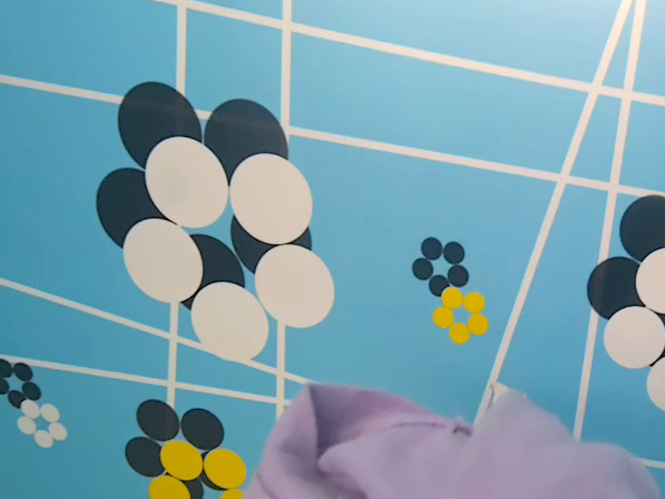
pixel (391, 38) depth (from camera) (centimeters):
35.0
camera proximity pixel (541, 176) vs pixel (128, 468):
pixel (541, 176)
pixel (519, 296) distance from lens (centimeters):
35.3
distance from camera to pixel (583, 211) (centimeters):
32.4
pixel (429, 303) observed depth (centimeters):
37.9
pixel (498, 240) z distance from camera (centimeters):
35.1
